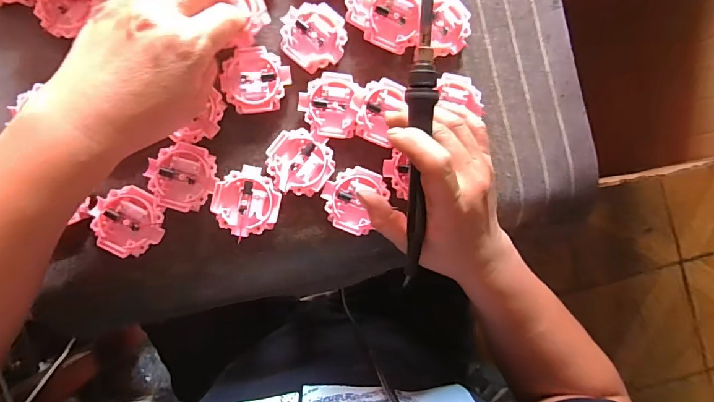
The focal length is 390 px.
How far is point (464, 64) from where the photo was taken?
35.0 centimetres

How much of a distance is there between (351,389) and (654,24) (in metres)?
0.799

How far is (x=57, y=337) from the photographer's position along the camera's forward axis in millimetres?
619

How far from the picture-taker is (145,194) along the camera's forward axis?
1.013 feet

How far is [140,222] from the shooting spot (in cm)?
30.6

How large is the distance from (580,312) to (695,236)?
0.377m

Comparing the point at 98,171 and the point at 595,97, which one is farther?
the point at 595,97

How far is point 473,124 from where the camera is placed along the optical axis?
29.8cm

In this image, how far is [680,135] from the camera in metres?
0.677

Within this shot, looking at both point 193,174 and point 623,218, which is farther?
point 623,218

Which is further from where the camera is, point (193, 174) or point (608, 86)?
point (608, 86)

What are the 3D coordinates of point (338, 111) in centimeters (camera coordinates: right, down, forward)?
(-1.5, -7.5, 32.5)

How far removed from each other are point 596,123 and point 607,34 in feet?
0.586

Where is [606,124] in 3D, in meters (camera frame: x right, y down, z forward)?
(0.530, -0.162, 0.833)

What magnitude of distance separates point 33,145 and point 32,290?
10.5 centimetres

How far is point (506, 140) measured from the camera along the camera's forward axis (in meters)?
0.348

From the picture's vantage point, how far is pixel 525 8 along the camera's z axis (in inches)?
14.03

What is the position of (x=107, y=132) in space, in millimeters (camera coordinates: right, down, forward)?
(-147, -40, 232)

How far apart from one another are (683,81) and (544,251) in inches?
20.85

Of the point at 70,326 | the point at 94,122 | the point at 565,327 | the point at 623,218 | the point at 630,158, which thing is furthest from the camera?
the point at 623,218

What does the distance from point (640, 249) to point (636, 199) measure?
14.1 cm

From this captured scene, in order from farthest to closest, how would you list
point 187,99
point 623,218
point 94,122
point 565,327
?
point 623,218
point 565,327
point 187,99
point 94,122

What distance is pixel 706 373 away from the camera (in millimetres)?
1098
